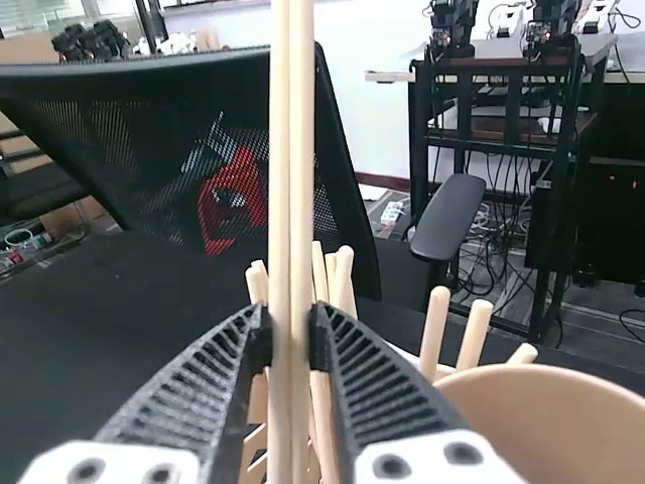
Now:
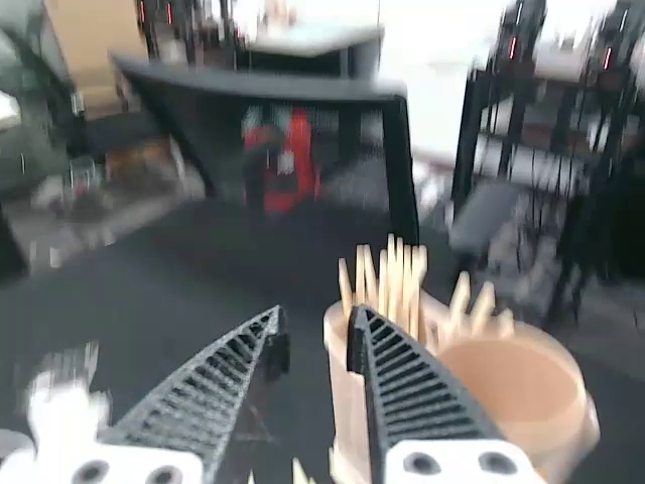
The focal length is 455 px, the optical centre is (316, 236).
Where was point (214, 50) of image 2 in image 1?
hidden
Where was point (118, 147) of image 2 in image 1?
[53, 204]
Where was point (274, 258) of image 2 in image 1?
[197, 302]
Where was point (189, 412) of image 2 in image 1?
on the gripper
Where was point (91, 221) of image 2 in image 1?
hidden
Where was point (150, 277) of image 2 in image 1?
[31, 351]
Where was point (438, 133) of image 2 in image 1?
[394, 150]
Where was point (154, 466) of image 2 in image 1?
on the gripper
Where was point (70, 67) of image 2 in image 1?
out of view
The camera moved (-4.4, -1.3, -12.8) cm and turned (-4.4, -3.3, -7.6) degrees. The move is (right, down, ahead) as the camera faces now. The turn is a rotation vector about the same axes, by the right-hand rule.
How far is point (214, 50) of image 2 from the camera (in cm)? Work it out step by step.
Match in image 1: hidden, so can't triangulate
Depth by eye ≈ 202.2 cm
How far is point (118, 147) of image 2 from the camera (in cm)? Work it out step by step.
Match in image 1: (53, 204)
Lens distortion: small
Without the rotation = (53, 204) rotated by (4.4, 3.3, 7.6) degrees = (93, 138)
Disparity in x = 93 - 118 = -25 px
Pixels from centre = 93 - 316 = -223 px
Depth = (focal length · move right - pixels from centre · move ahead) / disparity = (455 · (-4.4) - (-223) · (-12.8)) / (-25) = (-2002 - 2854.4) / (-25) = -4856.4 / (-25) = 194.3 cm
